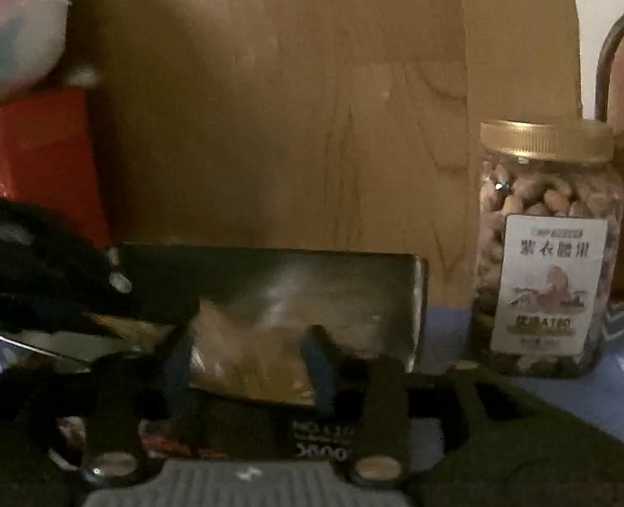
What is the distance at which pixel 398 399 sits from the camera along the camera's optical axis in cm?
8.1

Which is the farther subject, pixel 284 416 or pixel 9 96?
pixel 9 96

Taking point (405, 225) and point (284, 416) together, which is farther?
point (405, 225)

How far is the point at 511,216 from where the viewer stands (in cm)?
22.5

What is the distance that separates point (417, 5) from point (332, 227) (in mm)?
187

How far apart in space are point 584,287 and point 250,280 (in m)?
0.194

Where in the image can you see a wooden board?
(316, 55)

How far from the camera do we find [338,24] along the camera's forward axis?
289 millimetres

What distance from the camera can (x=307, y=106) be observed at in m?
0.325

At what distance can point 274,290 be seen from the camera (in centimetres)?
24.7

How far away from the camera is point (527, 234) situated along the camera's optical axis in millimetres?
223

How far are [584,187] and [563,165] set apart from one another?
0.017 meters

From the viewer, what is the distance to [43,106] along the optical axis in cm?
30.1

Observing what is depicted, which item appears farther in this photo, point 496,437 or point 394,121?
point 394,121

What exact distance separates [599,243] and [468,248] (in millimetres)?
136

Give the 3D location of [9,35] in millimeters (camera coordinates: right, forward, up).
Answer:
(-227, 255, 168)

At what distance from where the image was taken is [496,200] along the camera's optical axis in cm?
23.4

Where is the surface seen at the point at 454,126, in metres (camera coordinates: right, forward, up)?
(0.105, 0.303, 0.089)
